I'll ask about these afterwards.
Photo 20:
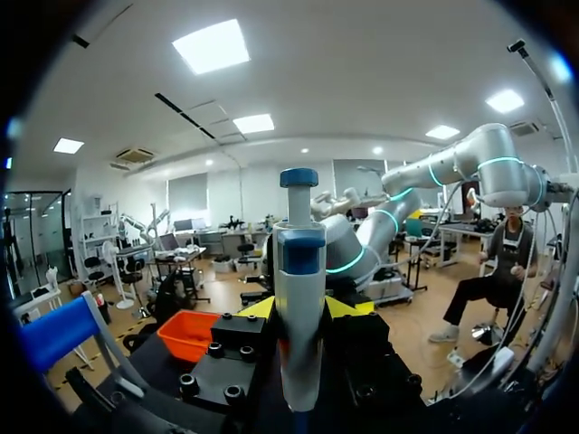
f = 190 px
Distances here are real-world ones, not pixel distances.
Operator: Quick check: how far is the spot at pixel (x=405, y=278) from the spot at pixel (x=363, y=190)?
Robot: roughly 11.0 feet
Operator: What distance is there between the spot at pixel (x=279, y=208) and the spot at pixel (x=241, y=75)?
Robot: roughly 12.5 feet
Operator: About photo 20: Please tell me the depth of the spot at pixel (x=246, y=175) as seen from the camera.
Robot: roughly 16.8 feet
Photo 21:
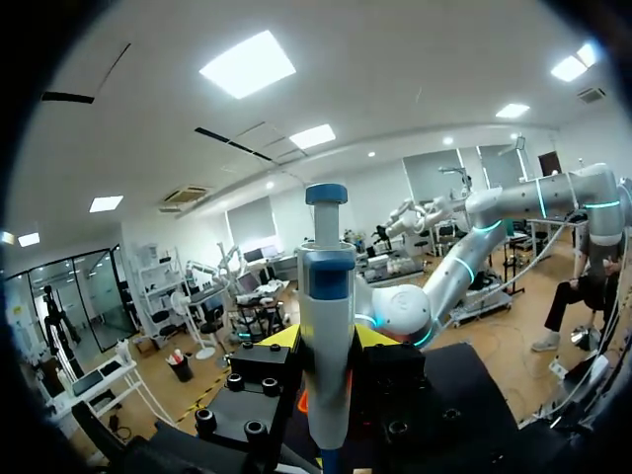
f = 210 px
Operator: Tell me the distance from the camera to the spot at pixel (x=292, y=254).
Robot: roughly 18.2 feet
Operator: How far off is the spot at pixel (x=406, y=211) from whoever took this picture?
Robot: roughly 8.8 feet
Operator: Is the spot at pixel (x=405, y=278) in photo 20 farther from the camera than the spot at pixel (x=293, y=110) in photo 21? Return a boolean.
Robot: true
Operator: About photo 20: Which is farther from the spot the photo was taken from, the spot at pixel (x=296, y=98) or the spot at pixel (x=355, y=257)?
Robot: the spot at pixel (x=296, y=98)
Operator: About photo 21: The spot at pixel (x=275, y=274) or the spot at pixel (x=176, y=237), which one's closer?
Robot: the spot at pixel (x=176, y=237)
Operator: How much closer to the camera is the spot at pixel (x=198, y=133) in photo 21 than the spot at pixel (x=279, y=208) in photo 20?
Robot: 11.2 feet
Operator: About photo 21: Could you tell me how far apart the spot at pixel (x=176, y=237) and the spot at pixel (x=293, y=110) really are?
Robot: roughly 13.9 feet
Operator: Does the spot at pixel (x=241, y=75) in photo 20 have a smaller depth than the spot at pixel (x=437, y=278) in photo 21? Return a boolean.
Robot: false
